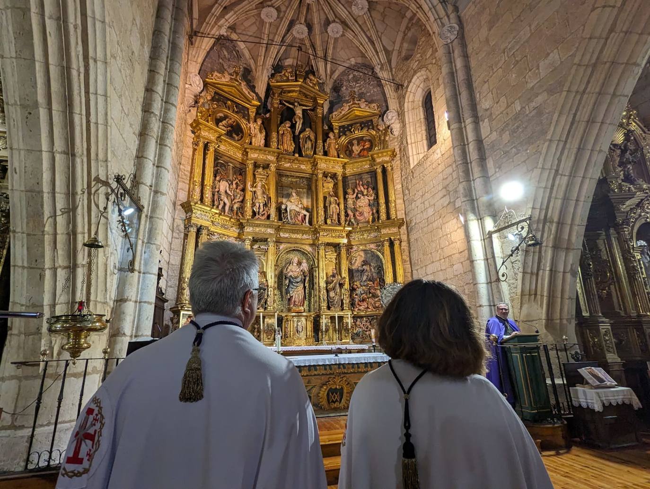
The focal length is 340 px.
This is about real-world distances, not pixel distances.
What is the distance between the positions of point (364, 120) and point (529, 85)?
614 centimetres

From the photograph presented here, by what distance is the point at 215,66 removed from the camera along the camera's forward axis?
409 inches

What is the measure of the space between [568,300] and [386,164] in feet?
21.2

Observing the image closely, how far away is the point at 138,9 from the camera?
492 centimetres

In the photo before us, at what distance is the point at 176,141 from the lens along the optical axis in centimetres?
807

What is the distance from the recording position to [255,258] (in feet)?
4.09

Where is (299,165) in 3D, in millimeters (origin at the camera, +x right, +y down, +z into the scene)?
(-790, -2429, 10539)

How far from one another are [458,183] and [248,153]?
5877mm

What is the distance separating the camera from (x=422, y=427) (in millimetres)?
1053

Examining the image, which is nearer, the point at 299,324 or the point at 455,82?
the point at 455,82

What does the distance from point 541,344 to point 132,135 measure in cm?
631

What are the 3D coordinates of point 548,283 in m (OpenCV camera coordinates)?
(3.40, 0.59, 5.24)

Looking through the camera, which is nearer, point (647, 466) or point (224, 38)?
point (647, 466)

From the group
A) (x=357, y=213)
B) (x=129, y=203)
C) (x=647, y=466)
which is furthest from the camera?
(x=357, y=213)

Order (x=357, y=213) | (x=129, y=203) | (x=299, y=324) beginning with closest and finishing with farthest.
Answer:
(x=129, y=203), (x=299, y=324), (x=357, y=213)

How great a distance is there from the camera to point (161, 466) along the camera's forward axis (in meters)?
0.93

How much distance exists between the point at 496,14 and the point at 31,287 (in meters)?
8.32

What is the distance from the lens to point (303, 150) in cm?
1093

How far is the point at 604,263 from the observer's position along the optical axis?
7.07 m

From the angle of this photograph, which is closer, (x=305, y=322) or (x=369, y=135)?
(x=305, y=322)

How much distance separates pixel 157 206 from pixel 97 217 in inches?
59.1

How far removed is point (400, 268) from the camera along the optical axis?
9430mm

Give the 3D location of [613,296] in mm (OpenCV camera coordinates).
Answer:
(5843, 1048, 6957)
